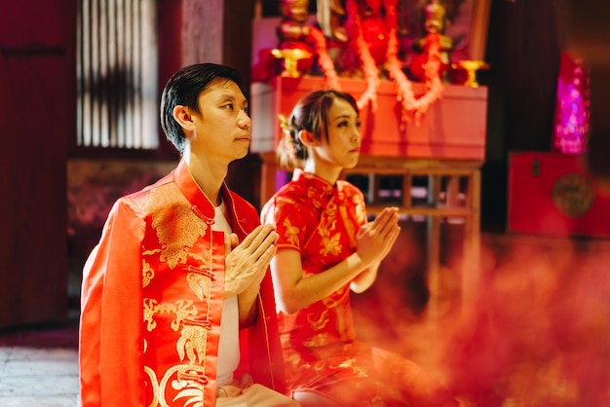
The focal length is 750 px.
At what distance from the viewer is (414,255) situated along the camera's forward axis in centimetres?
521

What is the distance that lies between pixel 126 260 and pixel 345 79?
8.13ft

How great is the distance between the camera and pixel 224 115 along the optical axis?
5.89ft

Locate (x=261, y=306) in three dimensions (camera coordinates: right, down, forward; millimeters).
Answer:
(-111, 263, 1928)

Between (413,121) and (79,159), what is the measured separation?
2888mm

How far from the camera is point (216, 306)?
173cm

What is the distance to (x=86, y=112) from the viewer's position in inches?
225

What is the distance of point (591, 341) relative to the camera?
4.16 metres

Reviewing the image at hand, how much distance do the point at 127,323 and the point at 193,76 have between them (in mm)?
600

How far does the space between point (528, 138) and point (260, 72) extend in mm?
2315

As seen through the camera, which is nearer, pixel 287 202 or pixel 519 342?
pixel 287 202

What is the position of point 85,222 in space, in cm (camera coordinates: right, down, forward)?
(-169, 15, 580)

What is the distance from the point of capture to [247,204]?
6.63 feet

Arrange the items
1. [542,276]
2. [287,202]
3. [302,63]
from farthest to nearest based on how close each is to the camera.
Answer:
[542,276] → [302,63] → [287,202]

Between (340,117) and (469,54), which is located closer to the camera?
(340,117)

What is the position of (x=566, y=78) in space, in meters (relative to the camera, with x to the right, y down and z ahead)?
(1.72, -0.82, 4.95)

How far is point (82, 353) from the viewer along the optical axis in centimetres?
166

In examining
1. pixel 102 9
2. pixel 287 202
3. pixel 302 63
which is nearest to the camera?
pixel 287 202

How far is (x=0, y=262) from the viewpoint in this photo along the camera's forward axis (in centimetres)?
465

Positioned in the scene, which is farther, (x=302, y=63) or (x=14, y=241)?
(x=14, y=241)

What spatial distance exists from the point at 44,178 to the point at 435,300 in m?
2.58

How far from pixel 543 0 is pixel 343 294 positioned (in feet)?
11.7

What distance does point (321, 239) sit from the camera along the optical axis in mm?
2453
